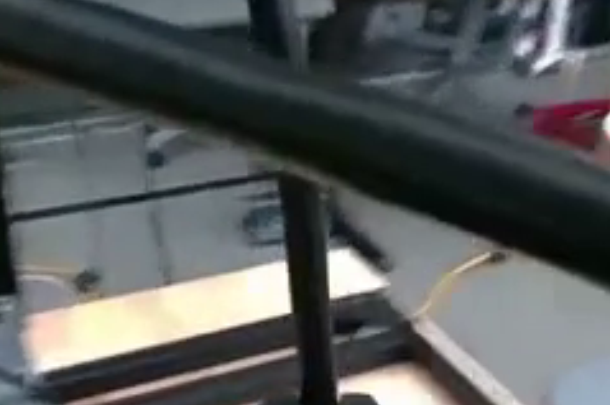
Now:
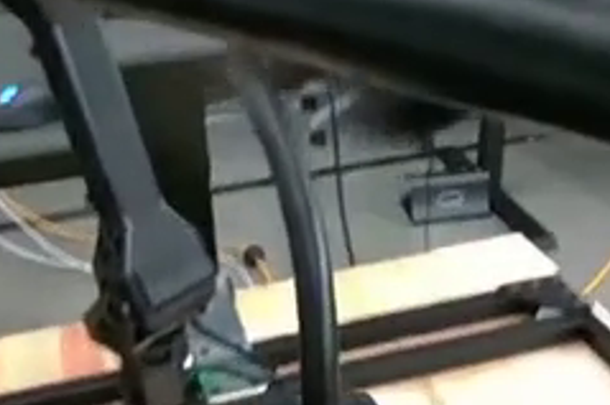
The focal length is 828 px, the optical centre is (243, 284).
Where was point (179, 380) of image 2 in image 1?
out of view
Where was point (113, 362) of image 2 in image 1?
out of view
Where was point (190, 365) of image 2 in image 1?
out of view
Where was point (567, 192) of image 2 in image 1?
[402, 214]
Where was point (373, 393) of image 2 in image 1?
out of view
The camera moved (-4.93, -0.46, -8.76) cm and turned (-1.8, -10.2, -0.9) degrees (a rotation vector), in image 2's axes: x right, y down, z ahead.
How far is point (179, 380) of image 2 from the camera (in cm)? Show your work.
In image 1: out of view, so can't triangulate
Estimated depth ≈ 66.2 cm
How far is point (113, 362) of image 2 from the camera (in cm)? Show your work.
In image 1: out of view, so can't triangulate
Estimated depth ≈ 74.7 cm
